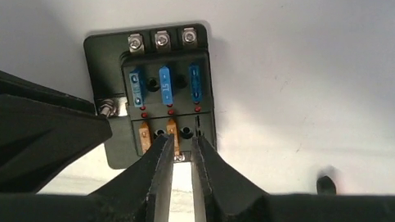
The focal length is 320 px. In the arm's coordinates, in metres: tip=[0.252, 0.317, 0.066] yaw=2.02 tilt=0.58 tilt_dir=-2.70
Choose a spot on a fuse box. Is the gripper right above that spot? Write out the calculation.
Fuse box: pixel (161, 97)
Where the gripper would land: (177, 118)
Error right in the picture ≈ -0.009 m
Error up in the picture ≈ 0.014 m
Picture right, in the arm's axes = (cos(yaw), sin(yaw)) = (cos(2.02), sin(2.02)) = (-0.434, 0.901)
Picture up, in the arm's axes = (-sin(yaw), cos(yaw)) = (-0.901, -0.434)
Move = error right × picture right + error up × picture up = -0.009 × (-0.434, 0.901) + 0.014 × (-0.901, -0.434) = (-0.009, -0.014) m
New position = tip + move = (0.252, 0.317) + (-0.009, -0.014) = (0.243, 0.303) m
Distance to move = √((-0.009)² + (-0.014)²) = 0.017 m
Lined up (within 0.02 m)? 0.017 < 0.02, so yes
